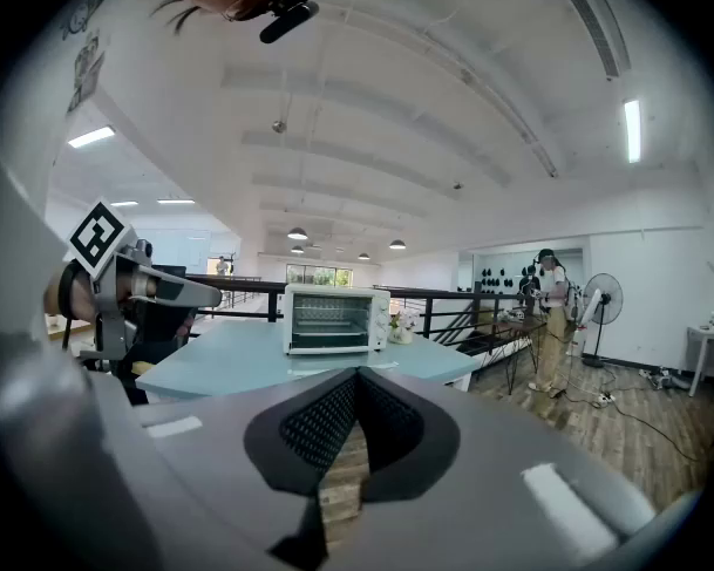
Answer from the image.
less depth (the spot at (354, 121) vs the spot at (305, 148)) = the spot at (354, 121)
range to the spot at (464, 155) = 2.46 m
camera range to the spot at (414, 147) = 2.67 m
